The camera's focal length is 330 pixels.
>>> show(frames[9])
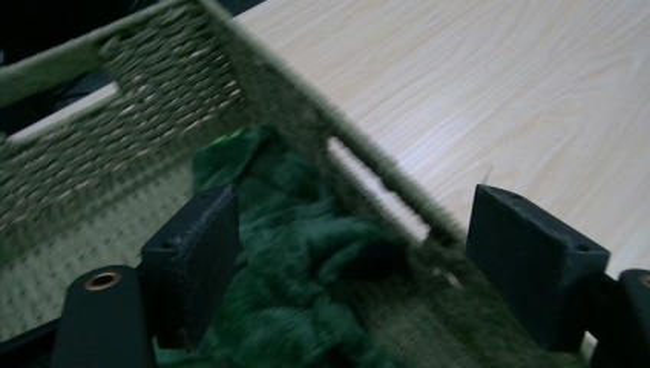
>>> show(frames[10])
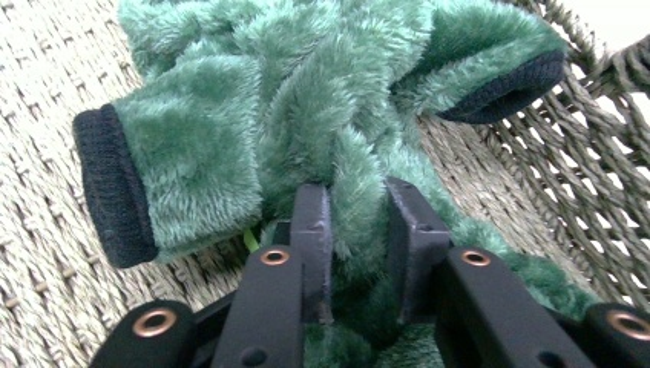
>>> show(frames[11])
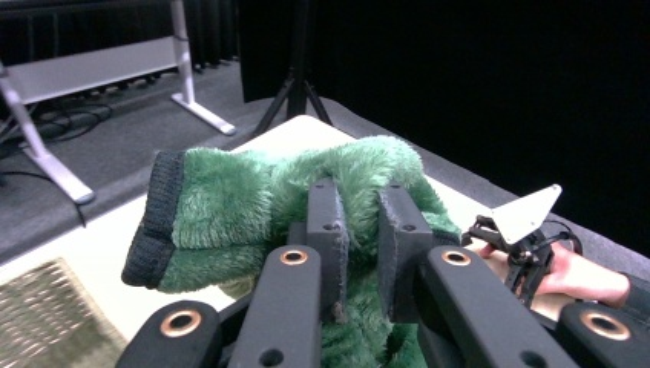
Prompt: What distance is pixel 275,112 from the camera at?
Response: 171.7 centimeters.

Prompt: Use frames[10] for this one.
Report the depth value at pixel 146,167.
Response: Estimated at 9.2 centimeters.

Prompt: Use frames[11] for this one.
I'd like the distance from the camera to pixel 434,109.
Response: Close to 111.1 centimeters.

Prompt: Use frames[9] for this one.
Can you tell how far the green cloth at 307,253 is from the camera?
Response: The depth is 17.8 centimeters.

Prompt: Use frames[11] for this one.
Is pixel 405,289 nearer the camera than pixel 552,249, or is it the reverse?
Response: That's pixel 405,289.

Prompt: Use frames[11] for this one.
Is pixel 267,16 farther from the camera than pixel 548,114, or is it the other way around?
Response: Pixel 267,16, I'd say.

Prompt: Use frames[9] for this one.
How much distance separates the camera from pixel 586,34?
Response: Estimated at 36.4 centimeters.

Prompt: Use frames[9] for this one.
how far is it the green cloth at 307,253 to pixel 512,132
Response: Looks like 23.5 centimeters.

